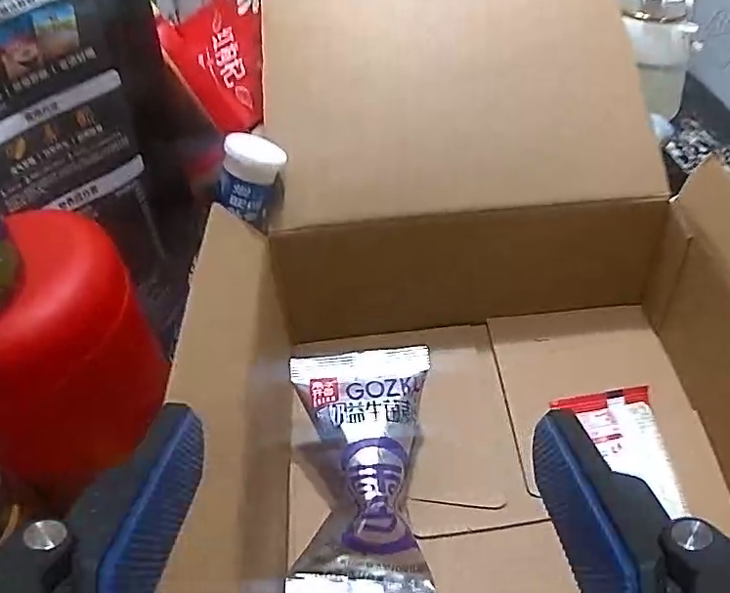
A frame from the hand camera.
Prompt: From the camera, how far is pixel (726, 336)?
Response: about 26.9 cm

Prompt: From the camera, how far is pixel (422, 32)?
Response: about 32.8 cm

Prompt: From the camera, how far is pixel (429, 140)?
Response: about 31.9 cm

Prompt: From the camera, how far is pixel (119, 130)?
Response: about 27.6 cm

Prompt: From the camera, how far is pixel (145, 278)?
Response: about 32.0 cm

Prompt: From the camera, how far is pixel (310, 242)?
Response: about 31.9 cm

